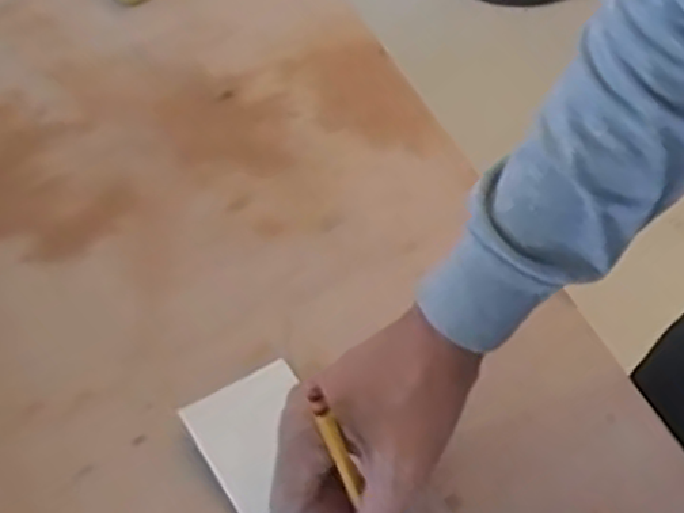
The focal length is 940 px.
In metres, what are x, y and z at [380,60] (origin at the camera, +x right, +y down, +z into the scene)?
(0.035, -0.173, 0.818)

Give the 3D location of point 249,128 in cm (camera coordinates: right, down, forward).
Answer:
(-7.4, -10.5, 77.5)

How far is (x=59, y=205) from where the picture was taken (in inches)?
29.76

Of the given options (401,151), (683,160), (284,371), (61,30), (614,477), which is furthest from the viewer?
(61,30)

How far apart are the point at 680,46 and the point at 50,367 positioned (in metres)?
0.457

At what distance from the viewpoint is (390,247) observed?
0.666m

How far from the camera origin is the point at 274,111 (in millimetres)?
786

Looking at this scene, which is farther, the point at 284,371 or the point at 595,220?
the point at 284,371

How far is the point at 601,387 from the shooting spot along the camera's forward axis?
0.573 metres

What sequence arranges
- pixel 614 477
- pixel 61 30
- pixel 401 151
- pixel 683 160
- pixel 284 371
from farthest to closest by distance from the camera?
1. pixel 61 30
2. pixel 401 151
3. pixel 284 371
4. pixel 614 477
5. pixel 683 160

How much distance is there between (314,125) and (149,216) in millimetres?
146

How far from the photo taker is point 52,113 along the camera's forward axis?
82.4 cm

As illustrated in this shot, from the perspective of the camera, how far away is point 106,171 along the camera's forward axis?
77.3 cm

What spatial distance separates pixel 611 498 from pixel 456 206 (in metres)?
0.238

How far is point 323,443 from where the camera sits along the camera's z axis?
0.465 metres

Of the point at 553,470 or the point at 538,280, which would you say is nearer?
the point at 538,280

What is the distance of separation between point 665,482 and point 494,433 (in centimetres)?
10.3

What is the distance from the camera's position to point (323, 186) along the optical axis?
710 mm

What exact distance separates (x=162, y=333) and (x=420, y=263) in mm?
180

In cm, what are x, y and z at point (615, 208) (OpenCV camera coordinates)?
(13.0, -2.3, 43.4)

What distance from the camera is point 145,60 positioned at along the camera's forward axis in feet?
2.783

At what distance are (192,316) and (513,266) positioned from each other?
0.940 feet

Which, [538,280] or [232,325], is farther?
[232,325]
